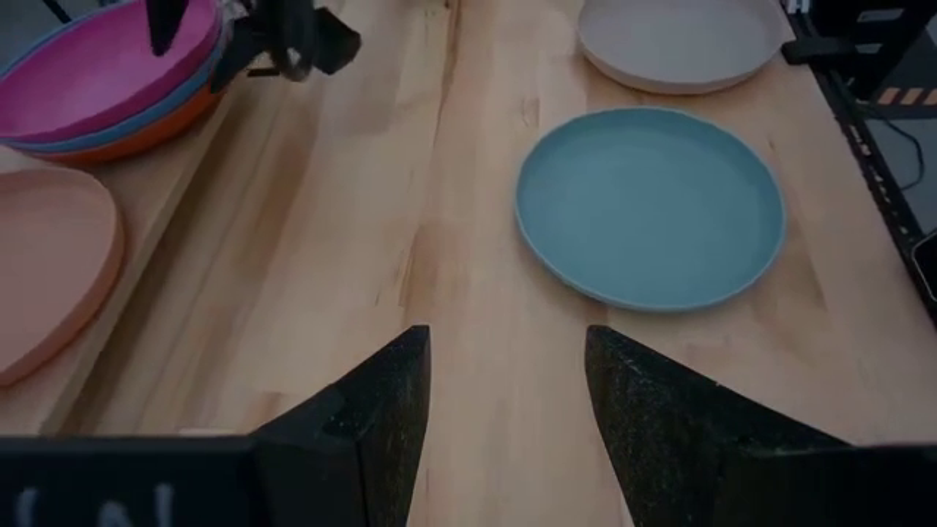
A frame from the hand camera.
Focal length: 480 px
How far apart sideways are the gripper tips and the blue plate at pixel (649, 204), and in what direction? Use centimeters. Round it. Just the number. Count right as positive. +13
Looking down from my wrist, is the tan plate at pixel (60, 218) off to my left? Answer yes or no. yes
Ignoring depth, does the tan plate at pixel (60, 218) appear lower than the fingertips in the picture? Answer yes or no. no
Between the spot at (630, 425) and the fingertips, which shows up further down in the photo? the spot at (630, 425)
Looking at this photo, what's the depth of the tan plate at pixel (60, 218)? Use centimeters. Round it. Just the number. 34
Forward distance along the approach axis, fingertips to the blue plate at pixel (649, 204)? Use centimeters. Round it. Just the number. 26
